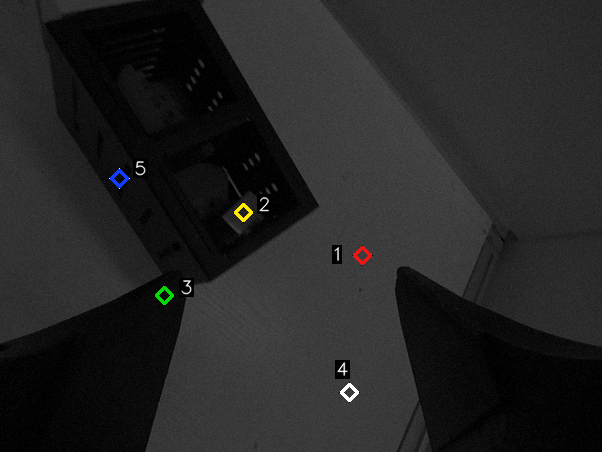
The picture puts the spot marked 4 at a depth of 435 millimeters.
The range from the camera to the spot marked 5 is 279 millimeters.
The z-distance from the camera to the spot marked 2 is 285 millimeters.
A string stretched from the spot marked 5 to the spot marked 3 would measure 187 millimeters.
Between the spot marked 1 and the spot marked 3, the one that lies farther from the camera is the spot marked 1.
